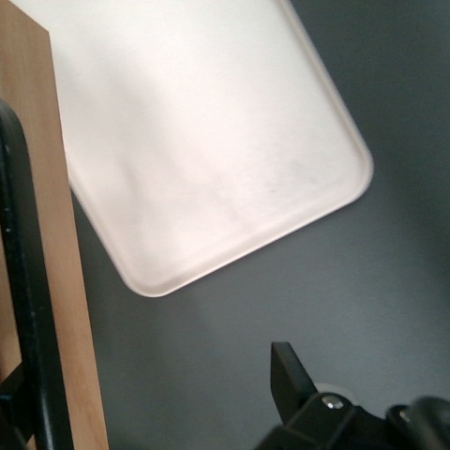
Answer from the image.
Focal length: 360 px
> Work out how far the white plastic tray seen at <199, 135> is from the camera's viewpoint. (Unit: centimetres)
36.8cm.
